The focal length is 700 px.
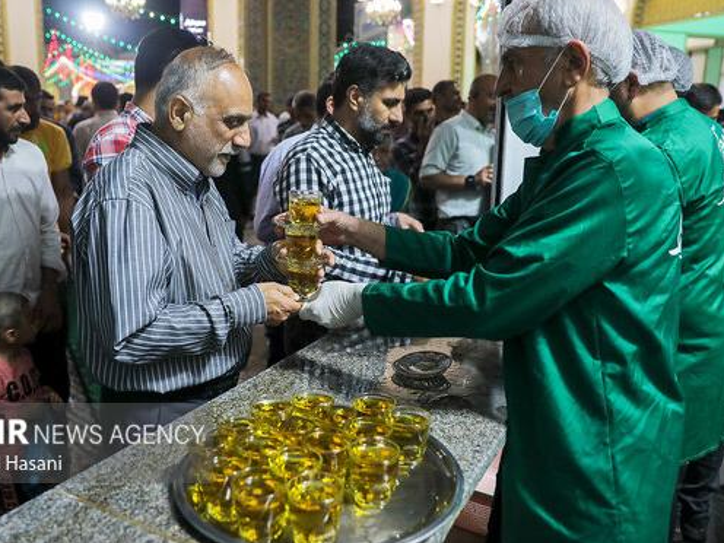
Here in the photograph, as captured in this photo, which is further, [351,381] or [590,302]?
[351,381]

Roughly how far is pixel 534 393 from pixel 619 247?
1.12ft

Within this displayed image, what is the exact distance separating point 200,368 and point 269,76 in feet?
41.1

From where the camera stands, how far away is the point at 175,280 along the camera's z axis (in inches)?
72.5

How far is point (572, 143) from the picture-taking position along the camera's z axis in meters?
1.49

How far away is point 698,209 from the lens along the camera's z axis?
2430mm

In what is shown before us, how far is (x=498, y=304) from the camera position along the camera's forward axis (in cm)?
141

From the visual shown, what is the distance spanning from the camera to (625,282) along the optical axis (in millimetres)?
1419

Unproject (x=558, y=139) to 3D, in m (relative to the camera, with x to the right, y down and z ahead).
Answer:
(0.43, -0.29, 1.53)

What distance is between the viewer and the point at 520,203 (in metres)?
1.94

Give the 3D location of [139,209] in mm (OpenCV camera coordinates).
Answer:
(-555, -155, 1718)

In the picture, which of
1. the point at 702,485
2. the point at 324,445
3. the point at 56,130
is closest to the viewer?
the point at 324,445

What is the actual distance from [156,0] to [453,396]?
71.2 ft

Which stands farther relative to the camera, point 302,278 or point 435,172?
point 435,172

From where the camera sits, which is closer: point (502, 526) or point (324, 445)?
point (324, 445)

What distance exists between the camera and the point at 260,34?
44.7 ft

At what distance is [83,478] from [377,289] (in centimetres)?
73

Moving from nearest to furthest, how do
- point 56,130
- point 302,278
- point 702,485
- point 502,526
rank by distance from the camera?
point 502,526, point 302,278, point 702,485, point 56,130

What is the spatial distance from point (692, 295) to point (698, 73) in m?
17.4

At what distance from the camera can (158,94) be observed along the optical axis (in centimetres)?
187

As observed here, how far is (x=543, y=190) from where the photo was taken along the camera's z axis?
1469 mm

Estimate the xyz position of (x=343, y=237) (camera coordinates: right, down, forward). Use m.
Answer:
(-0.05, -0.10, 2.06)

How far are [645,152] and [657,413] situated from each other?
1.80 feet
